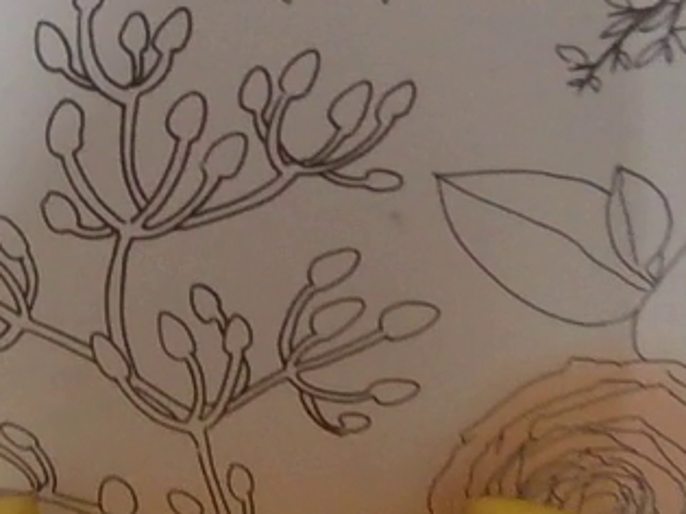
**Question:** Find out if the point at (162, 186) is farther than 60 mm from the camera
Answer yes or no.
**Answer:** yes

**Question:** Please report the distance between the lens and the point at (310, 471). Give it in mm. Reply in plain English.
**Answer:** 95 mm.

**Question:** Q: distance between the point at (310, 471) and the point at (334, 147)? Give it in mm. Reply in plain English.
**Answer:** The distance is about 37 mm.

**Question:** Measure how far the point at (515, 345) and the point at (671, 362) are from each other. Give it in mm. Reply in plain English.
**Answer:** About 17 mm, straight-line.

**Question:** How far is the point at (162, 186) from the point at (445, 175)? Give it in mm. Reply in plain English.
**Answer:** Somewhere around 27 mm.

